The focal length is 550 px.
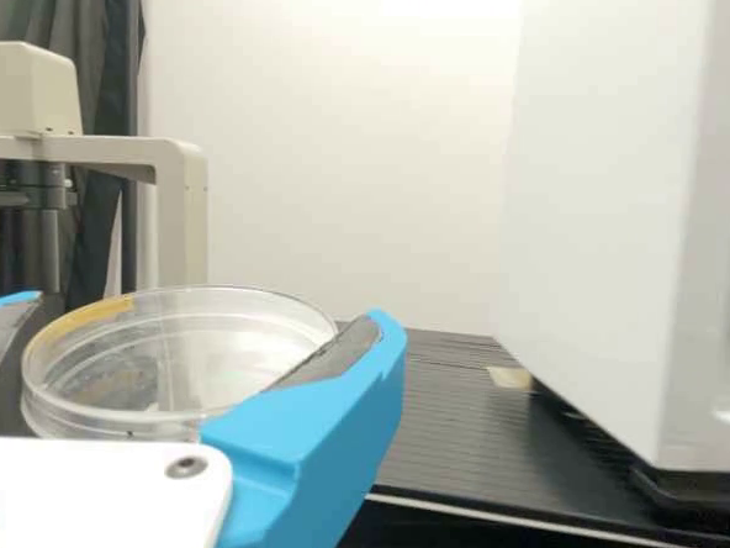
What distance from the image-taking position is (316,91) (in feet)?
3.76

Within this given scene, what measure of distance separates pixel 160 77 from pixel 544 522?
1.16m

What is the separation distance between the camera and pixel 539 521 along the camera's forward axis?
1.209ft

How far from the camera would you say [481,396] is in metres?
0.62

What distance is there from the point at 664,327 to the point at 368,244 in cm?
84.8

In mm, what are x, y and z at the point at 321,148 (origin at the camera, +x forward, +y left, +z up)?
(1156, 91, 261)

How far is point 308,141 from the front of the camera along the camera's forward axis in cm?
115.9

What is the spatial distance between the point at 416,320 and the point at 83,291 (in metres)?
0.77

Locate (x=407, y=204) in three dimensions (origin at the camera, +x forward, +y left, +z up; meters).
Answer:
(1.137, -0.087, 0.143)

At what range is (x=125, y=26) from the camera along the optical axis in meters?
1.19

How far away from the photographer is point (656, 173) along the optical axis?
13.48 inches

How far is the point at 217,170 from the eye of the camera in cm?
119.8

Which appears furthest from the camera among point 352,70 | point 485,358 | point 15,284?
point 352,70

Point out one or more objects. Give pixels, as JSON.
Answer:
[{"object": "petri dish", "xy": [184, 346]}]

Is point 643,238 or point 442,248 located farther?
point 442,248

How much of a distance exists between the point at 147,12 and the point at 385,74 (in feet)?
1.76

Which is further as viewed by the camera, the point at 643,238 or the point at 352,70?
the point at 352,70

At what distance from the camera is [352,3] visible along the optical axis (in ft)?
3.66
